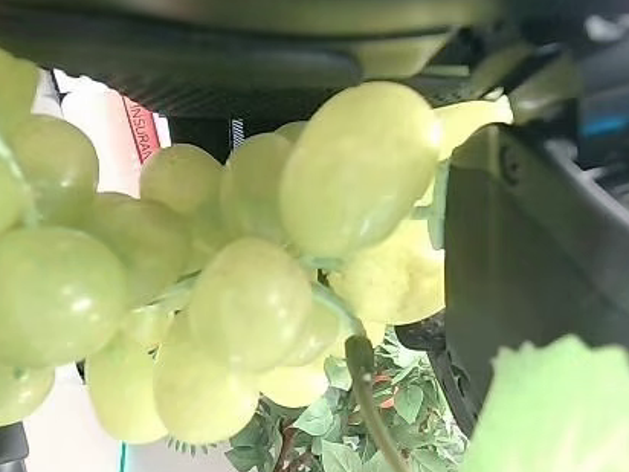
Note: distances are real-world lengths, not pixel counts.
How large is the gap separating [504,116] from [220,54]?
0.232 feet

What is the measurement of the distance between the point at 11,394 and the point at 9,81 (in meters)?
0.056

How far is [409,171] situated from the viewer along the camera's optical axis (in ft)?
0.219

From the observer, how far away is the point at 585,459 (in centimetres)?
6.1

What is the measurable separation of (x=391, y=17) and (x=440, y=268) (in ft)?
0.207

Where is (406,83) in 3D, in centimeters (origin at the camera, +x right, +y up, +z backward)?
(1.4, 2.3, -7.2)

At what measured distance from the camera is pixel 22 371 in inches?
3.17

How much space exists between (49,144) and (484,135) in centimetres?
7.0

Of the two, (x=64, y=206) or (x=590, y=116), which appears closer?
(x=590, y=116)

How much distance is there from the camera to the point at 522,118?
0.066 metres

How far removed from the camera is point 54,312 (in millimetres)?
65

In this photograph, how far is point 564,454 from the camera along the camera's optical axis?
0.062 metres

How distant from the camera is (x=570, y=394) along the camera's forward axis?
0.062 meters

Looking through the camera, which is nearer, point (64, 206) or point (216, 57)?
point (216, 57)

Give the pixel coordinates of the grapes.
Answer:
(243, 290)

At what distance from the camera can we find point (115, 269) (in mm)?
73

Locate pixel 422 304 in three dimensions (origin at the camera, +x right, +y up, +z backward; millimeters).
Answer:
(25, -16, -107)
